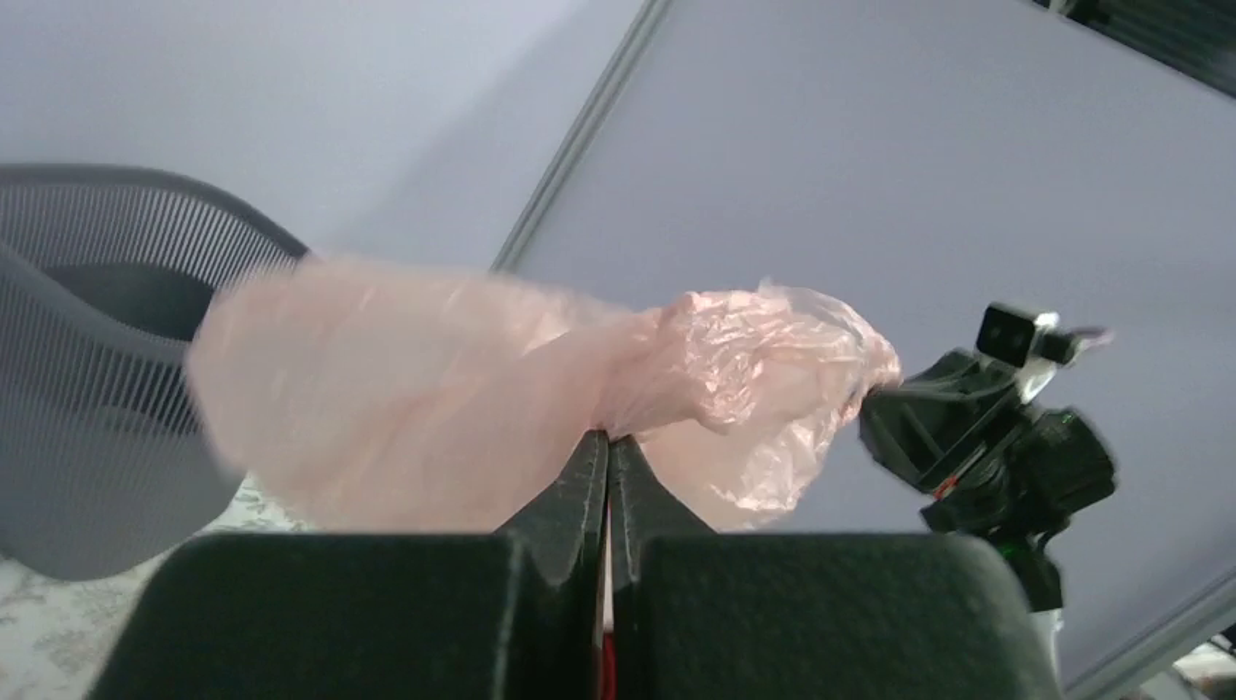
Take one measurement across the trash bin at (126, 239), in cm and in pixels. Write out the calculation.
Real span ≈ 36.6 cm
Opposite edges: (153, 171), (153, 556)
Span in the image = 556 − 171 = 385 px
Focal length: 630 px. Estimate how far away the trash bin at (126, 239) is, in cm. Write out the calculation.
Distance from the camera = focal length × real span / span in the image = 630 × 36.6 / 385 = 59.9 cm
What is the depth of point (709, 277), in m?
0.959
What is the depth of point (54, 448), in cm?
46.8
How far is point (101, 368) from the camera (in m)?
0.429
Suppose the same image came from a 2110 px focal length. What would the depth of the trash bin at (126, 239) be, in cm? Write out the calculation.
Distance from the camera = focal length × real span / span in the image = 2110 × 36.6 / 385 = 200.6 cm
